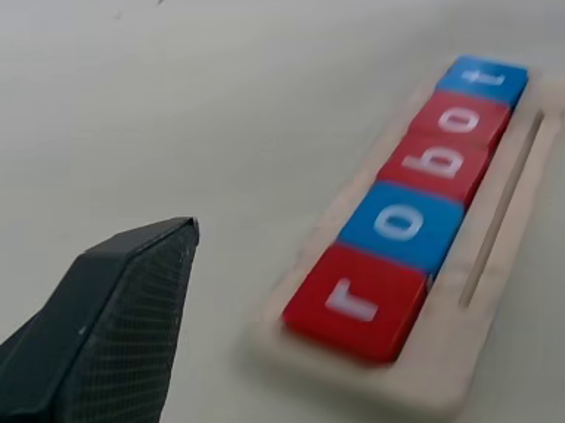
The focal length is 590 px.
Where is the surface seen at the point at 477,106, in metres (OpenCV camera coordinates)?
(0.072, -0.039, 0.210)

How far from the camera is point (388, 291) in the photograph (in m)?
0.147

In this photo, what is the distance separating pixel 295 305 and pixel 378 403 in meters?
0.031

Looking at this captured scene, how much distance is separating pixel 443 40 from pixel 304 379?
0.617ft

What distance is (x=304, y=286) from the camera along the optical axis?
0.497 feet

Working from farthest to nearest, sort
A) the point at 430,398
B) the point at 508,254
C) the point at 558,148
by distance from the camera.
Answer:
1. the point at 558,148
2. the point at 508,254
3. the point at 430,398

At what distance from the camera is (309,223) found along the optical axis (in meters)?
0.189

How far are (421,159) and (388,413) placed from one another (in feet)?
0.283

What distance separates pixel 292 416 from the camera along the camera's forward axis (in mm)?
139

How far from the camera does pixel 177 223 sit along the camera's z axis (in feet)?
0.322

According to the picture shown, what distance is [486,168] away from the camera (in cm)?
18.6

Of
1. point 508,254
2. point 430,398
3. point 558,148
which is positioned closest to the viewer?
point 430,398

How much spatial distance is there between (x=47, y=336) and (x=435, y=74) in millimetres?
208

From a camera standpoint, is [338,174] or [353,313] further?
[338,174]

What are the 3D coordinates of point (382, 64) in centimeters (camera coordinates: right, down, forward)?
(4.5, -6.6, 25.9)

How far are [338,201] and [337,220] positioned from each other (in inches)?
0.43

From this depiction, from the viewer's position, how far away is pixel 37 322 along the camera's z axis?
0.068 meters

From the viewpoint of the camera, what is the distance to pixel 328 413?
0.138 metres

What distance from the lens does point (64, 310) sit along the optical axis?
0.227 feet

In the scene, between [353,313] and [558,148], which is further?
[558,148]

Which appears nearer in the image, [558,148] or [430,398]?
[430,398]

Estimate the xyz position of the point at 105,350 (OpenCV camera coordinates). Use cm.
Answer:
(-2.0, 1.6, 6.8)

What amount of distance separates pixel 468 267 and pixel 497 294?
0.45 inches
